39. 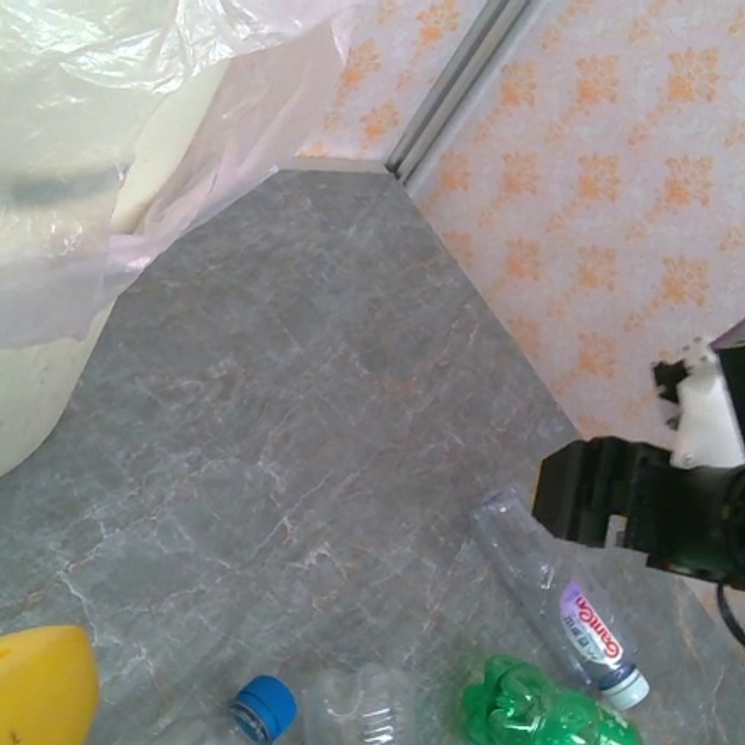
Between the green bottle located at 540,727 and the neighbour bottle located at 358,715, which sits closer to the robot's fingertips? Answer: the neighbour bottle
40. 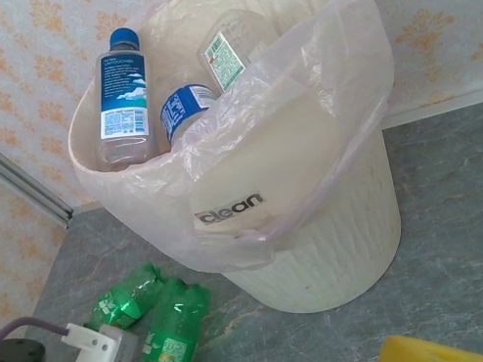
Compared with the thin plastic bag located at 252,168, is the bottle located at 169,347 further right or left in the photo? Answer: left
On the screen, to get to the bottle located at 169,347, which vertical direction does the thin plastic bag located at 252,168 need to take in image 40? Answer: down
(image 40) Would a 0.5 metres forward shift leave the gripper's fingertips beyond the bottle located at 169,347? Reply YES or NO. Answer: YES
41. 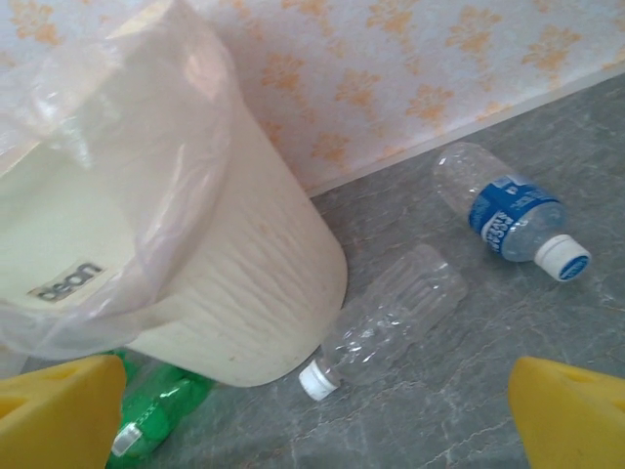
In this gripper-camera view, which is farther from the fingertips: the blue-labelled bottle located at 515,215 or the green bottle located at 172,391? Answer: the green bottle
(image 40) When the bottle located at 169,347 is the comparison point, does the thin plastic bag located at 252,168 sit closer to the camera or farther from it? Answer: closer
